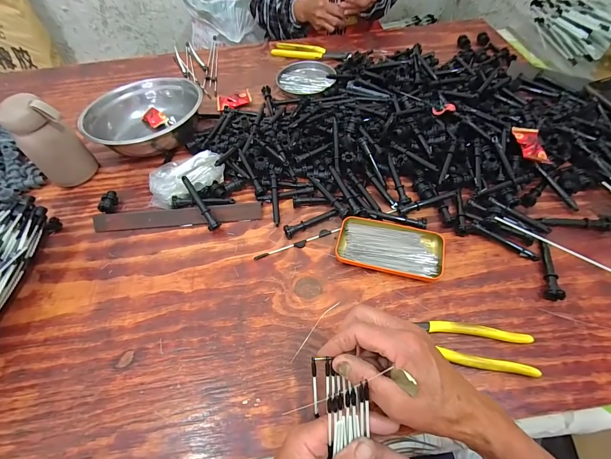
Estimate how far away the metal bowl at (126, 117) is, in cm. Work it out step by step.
Opposite edges: (78, 117), (195, 117)
Real size ≈ 23.3 cm
Size in pixels = 195 - 78 = 117 px
Focal length ≈ 310 px
Depth = focal length · real size / size in pixels = 310 · 23.3 / 117 = 61.7 cm
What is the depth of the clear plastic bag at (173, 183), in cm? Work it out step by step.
Opposite edges: (151, 201), (224, 164)
Real size ≈ 13.6 cm
Size in pixels = √((224 - 151)² + (201 - 164)²) = 82 px
Depth = focal length · real size / size in pixels = 310 · 13.6 / 82 = 51.4 cm
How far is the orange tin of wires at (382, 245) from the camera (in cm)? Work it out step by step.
Opposite edges: (338, 236), (443, 259)
Real size ≈ 15.3 cm
Size in pixels = √((443 - 338)² + (259 - 236)²) = 107 px
Depth = focal length · real size / size in pixels = 310 · 15.3 / 107 = 44.3 cm
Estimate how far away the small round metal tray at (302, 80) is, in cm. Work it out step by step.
Opposite edges: (275, 79), (335, 79)
Real size ≈ 13.7 cm
Size in pixels = 335 - 275 = 60 px
Depth = focal length · real size / size in pixels = 310 · 13.7 / 60 = 70.8 cm
